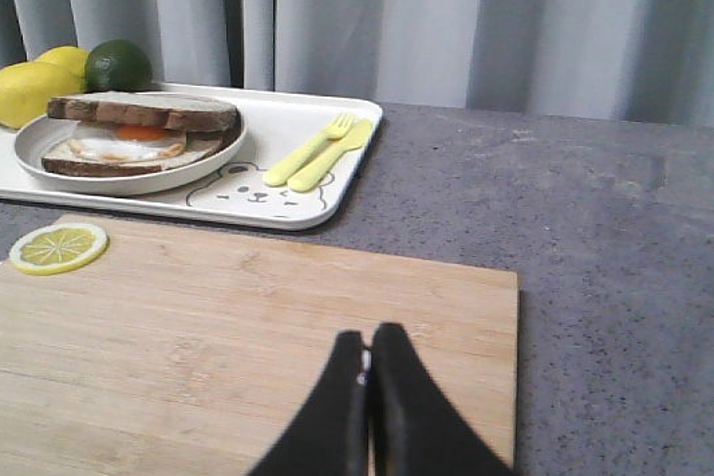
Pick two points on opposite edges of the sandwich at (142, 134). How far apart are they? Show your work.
Real size ~ 14.4 cm
Endpoints: (71, 134), (239, 134)
Size in the image = 239 - 71 = 168 px
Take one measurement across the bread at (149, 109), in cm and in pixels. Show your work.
Real size ~ 15.4 cm
Endpoints: (50, 100), (236, 117)
Size in the image = sqrt((236 - 50)**2 + (117 - 100)**2) = 187 px
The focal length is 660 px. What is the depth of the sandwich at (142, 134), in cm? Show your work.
Distance = focal length * real size / size in the image = 660 * 14.4 / 168 = 56.6 cm
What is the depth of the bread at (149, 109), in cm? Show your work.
Distance = focal length * real size / size in the image = 660 * 15.4 / 187 = 54.4 cm
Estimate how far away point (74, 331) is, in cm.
37.0
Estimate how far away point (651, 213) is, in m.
0.531
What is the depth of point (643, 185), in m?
0.576
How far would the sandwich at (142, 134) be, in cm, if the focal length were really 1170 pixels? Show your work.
Distance = focal length * real size / size in the image = 1170 * 14.4 / 168 = 100.3 cm
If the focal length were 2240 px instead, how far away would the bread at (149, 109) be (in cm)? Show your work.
Distance = focal length * real size / size in the image = 2240 * 15.4 / 187 = 184.5 cm
